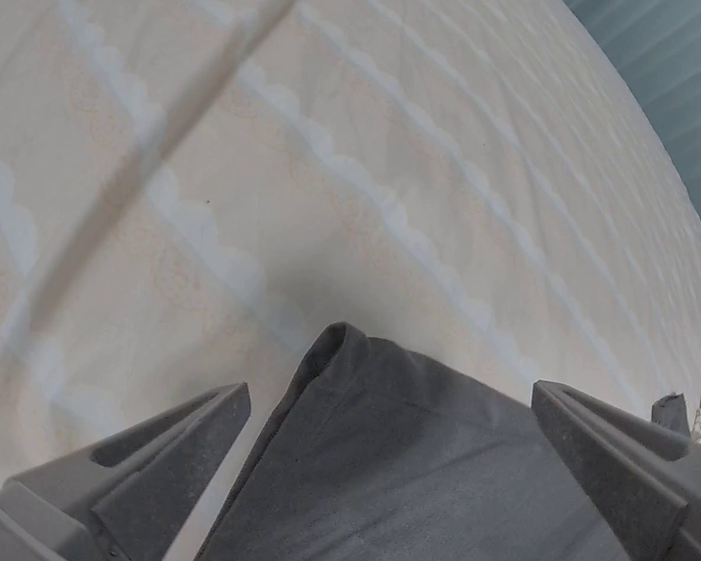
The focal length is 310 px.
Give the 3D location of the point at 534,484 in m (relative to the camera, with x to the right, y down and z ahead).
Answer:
(0.112, 0.135, 0.160)

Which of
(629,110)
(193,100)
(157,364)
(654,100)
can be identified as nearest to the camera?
(157,364)

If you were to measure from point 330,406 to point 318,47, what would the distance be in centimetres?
20.5

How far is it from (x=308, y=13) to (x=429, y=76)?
0.337 feet

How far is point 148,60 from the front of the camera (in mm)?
126

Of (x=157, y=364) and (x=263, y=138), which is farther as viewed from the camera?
(x=263, y=138)

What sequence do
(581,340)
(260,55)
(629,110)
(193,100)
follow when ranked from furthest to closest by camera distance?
(629,110) → (581,340) → (260,55) → (193,100)

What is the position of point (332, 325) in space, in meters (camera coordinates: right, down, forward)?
(-0.008, 0.019, 0.132)

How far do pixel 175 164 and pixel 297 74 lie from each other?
9.0 centimetres

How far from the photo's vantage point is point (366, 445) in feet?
0.420

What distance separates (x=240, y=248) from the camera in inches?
5.08

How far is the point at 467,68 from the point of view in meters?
0.225

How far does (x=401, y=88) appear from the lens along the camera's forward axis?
18.7 centimetres

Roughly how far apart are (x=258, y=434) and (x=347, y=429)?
0.119 ft

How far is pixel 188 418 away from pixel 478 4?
0.483m

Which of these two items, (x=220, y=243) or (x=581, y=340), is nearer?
(x=220, y=243)

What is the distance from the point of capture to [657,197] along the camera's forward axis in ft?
1.395

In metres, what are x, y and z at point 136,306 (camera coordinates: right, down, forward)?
(-0.082, 0.012, 0.108)

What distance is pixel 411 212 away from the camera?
0.554ft

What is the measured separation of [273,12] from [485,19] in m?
0.286

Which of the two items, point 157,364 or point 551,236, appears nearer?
point 157,364

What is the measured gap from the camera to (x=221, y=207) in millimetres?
128

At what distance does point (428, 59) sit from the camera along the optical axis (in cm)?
20.7
